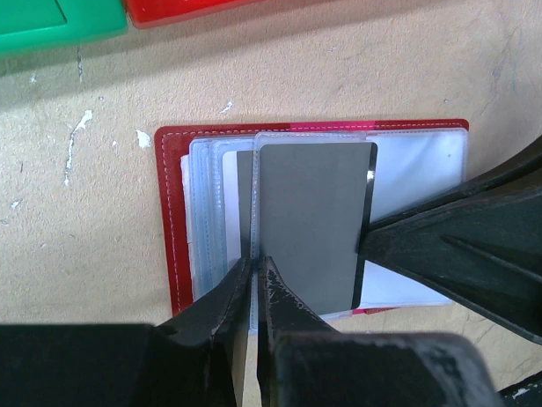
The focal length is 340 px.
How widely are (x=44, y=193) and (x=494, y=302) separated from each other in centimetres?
18.9

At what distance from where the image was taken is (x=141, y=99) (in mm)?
135

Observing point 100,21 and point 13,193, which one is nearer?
point 100,21

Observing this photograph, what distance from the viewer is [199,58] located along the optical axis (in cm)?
13.8

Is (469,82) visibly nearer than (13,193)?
No

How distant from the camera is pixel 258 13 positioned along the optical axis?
0.461 feet

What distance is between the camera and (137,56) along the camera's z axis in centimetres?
13.1

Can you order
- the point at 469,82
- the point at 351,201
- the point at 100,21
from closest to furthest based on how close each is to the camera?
1. the point at 100,21
2. the point at 351,201
3. the point at 469,82

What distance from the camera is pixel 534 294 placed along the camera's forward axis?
139mm

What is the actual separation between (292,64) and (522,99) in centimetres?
14.4

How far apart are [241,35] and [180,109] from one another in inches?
1.55

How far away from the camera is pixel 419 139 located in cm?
16.5

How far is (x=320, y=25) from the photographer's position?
0.491 feet

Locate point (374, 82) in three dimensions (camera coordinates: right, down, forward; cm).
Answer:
(5.0, -5.8, 16.4)

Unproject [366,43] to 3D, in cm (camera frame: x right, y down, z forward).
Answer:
(4.4, -7.4, 15.8)

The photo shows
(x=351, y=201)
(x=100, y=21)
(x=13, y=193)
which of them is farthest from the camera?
(x=351, y=201)

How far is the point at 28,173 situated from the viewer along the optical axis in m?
0.13

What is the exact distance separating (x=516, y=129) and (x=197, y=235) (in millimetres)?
195

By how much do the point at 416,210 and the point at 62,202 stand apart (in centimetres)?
15.3

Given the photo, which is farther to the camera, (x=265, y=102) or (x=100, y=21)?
(x=265, y=102)

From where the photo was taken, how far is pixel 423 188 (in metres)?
0.17

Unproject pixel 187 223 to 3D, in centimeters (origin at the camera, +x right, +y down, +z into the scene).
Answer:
(-3.5, 0.8, 14.5)
